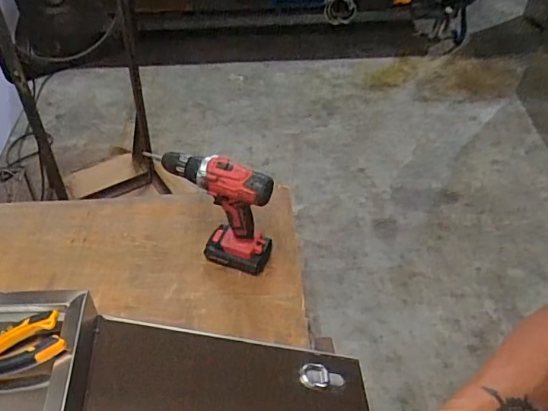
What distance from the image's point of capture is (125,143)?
2734 millimetres

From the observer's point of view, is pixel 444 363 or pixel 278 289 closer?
pixel 278 289

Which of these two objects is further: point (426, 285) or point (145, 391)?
point (426, 285)

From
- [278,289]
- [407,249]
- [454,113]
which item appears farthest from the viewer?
[454,113]

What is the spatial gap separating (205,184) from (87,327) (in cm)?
31.7

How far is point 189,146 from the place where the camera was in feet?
8.251

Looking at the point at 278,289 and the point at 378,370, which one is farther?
the point at 378,370

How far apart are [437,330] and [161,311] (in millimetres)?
1243

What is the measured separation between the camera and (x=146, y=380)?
0.533 metres

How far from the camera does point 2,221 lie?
950mm

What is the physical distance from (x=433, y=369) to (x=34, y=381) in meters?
1.450

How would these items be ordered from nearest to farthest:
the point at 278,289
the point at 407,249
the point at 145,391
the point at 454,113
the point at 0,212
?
the point at 145,391 < the point at 278,289 < the point at 0,212 < the point at 407,249 < the point at 454,113

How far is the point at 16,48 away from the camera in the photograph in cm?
164.0

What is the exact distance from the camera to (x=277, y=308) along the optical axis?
2.700 ft

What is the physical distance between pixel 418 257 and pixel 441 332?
0.340 m

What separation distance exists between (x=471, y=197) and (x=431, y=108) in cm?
66.3

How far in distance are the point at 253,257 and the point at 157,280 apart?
0.582ft

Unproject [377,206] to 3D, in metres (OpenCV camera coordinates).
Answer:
(0.430, 0.010, 2.168)

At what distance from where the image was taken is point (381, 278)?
1.898m

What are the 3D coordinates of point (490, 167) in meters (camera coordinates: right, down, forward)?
(0.961, -0.160, 2.402)

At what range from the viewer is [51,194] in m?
2.130

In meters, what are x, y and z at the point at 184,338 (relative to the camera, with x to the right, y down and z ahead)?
(-0.107, 0.159, 0.563)

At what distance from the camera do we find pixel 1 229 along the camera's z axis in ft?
3.070
